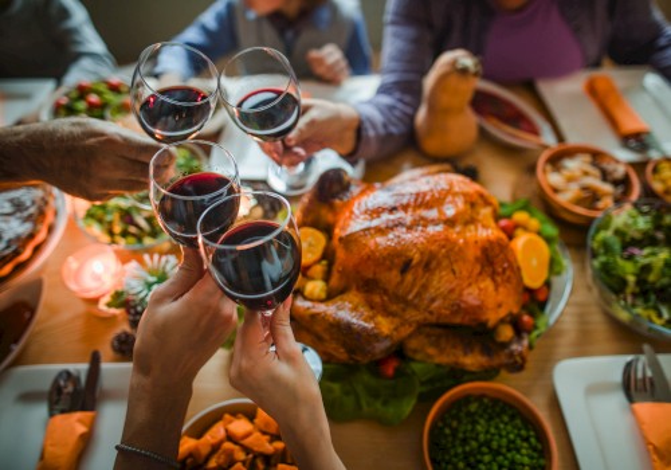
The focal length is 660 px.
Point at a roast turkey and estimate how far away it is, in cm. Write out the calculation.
Pixel: (412, 273)
Endpoints: (297, 216), (525, 335)
Apparent size = √((525 - 297)² + (335 - 216)²) = 257 px
Physical size ≈ 34.7 cm
Distance = focal length · physical size / apparent size = 660 · 34.7 / 257 = 89.1 cm
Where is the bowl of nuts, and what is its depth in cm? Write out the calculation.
Pixel: (584, 181)
Endpoints: (536, 176), (639, 188)
Apparent size = √((639 - 536)² + (188 - 176)²) = 104 px
Physical size ≈ 16.5 cm
Distance = focal length · physical size / apparent size = 660 · 16.5 / 104 = 104.7 cm
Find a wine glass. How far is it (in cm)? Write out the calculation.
Pixel: (267, 109)
Endpoints: (246, 49), (298, 194)
Apparent size = √((298 - 246)² + (194 - 49)²) = 154 px
Physical size ≈ 21.0 cm
Distance = focal length · physical size / apparent size = 660 · 21.0 / 154 = 90.0 cm
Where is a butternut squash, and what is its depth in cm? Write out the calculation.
Pixel: (448, 106)
Endpoints: (439, 157), (458, 50)
Apparent size = √((458 - 439)² + (157 - 50)²) = 109 px
Physical size ≈ 17.3 cm
Distance = focal length · physical size / apparent size = 660 · 17.3 / 109 = 104.8 cm
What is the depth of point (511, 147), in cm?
111.6
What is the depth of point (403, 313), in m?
0.88
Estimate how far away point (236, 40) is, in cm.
140.0
